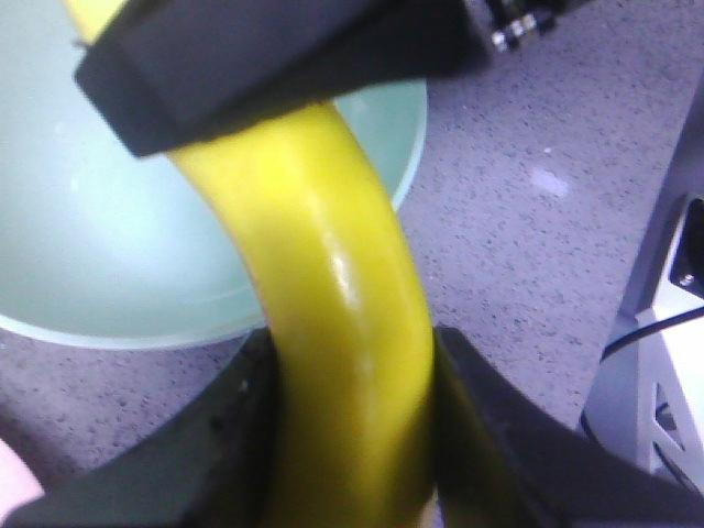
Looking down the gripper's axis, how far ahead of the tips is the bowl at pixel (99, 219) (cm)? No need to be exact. 15 cm ahead.
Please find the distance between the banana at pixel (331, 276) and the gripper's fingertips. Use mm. I estimate 36 mm.
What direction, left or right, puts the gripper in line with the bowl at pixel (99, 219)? The answer is left.
